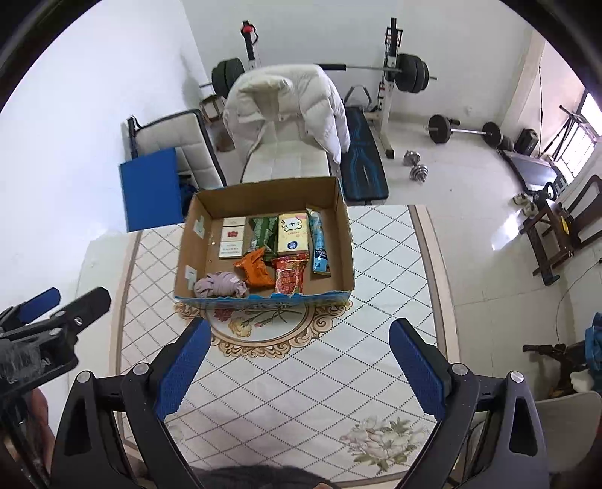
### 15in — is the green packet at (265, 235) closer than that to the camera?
no

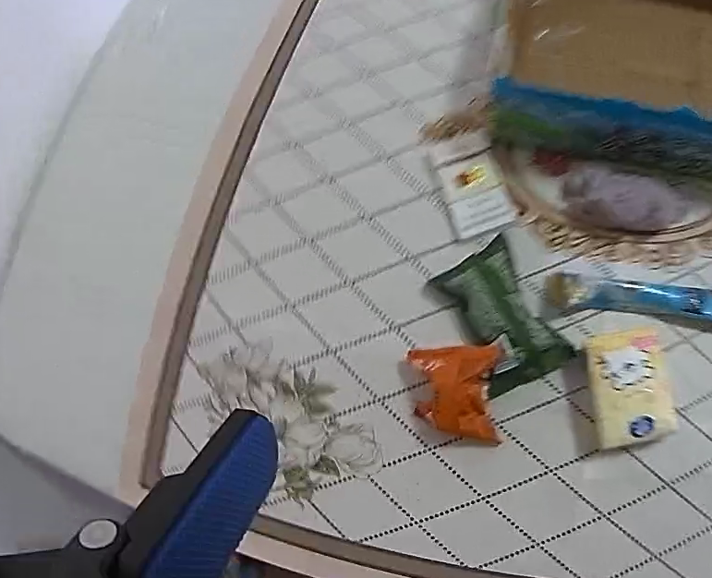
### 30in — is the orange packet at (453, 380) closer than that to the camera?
yes

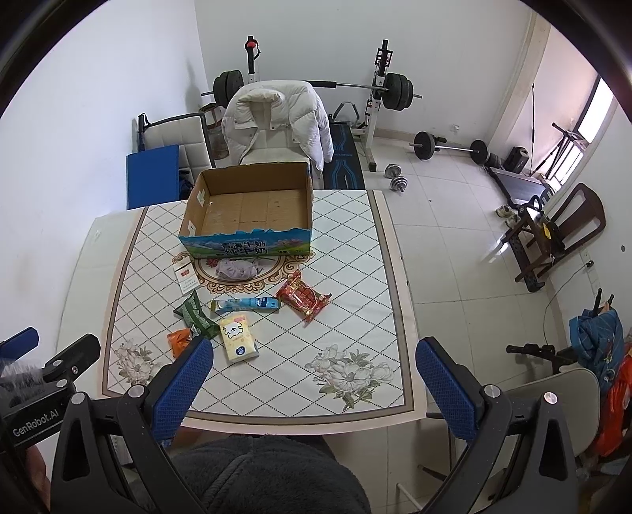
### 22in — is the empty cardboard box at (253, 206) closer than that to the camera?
no

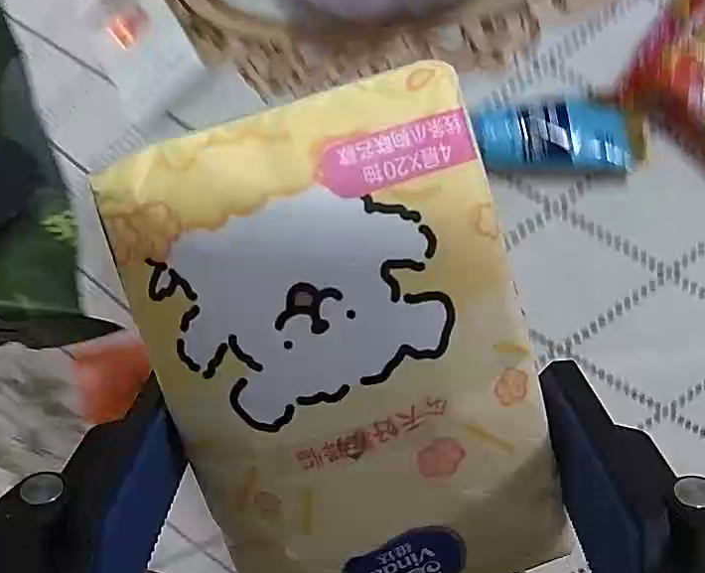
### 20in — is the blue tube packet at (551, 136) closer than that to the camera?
yes

